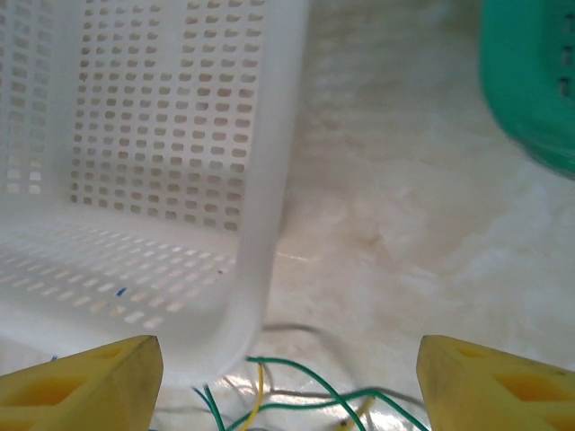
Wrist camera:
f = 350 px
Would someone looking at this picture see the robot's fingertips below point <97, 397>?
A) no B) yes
A) no
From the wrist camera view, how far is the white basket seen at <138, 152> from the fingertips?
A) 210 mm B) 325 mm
A) 210 mm
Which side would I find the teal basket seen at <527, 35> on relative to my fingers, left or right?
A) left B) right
B) right
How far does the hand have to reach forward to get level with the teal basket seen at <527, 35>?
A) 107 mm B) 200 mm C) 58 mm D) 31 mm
D) 31 mm
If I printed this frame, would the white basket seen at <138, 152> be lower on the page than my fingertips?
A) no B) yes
A) no
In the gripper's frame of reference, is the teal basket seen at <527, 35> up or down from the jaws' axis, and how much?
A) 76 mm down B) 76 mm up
B) 76 mm up
